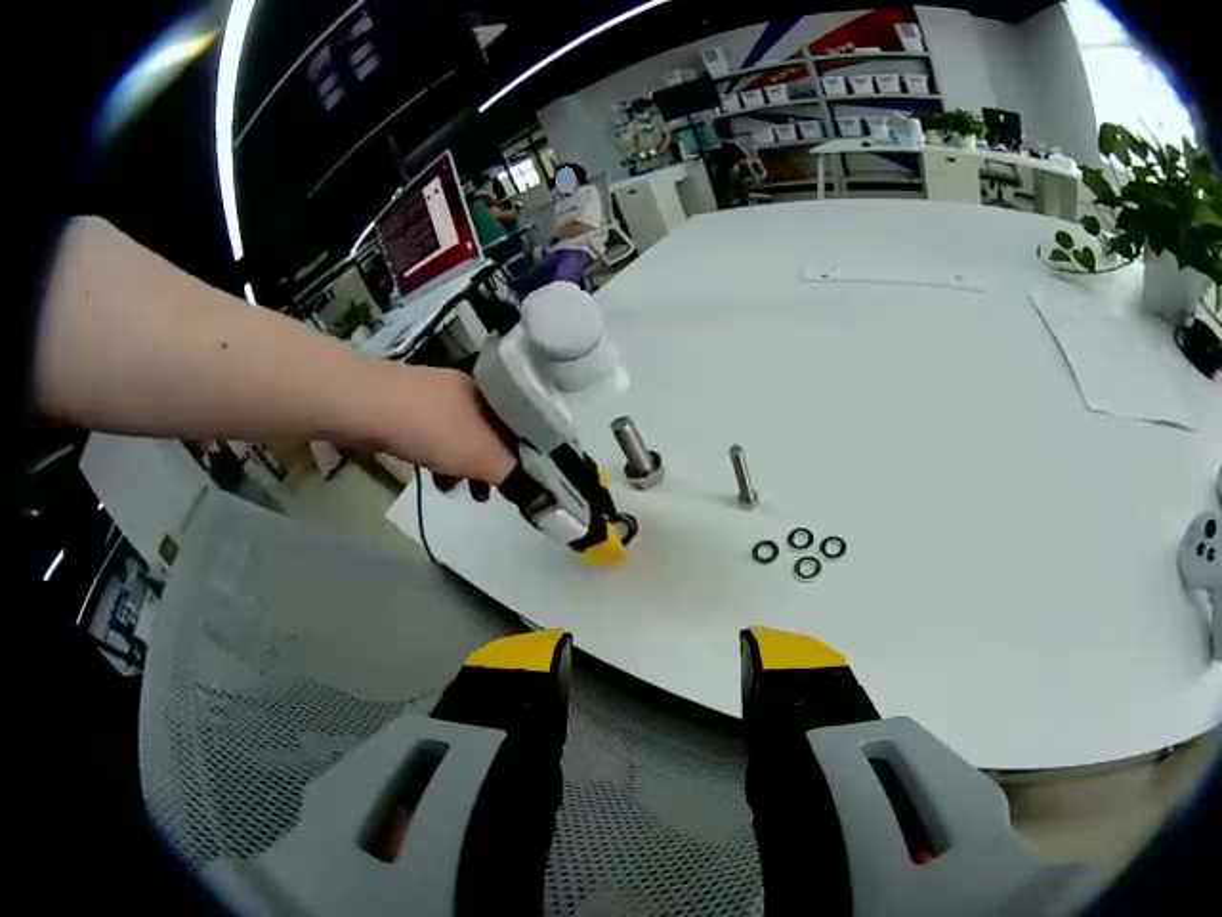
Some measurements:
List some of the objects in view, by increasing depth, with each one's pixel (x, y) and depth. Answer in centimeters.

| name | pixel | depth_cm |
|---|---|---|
| metal washer ring | [806, 568] | 25.1 |
| metal washer ring | [764, 553] | 27.3 |
| small metal bolt | [747, 497] | 30.1 |
| large metal bolt | [644, 469] | 35.3 |
| computer monitor | [426, 234] | 65.7 |

